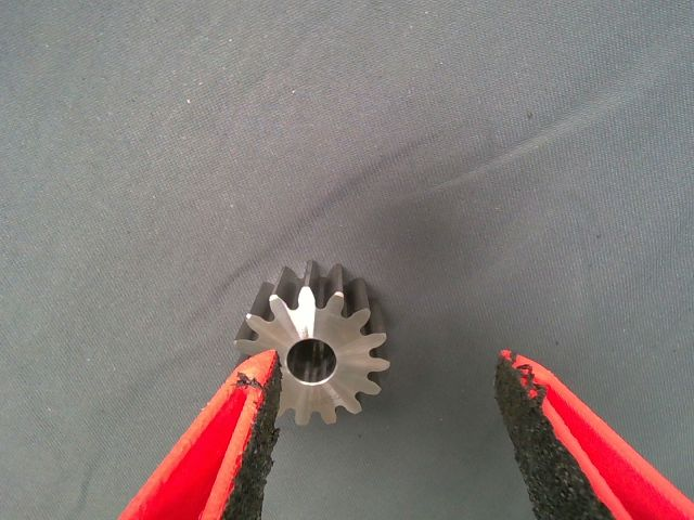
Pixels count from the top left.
- Estimate the camera's range to the larger gear seen at 312,345. Report lengths in m. No need to be exact.
- around 0.14 meters
- Please report the distance between the lens and pixel 227,433. Report lengths in m. No need to be exact.
- around 0.07 meters
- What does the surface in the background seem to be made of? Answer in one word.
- Fabric
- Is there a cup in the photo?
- No, there is no cup in view.
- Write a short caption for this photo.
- Toothed gear near red gripper fingers
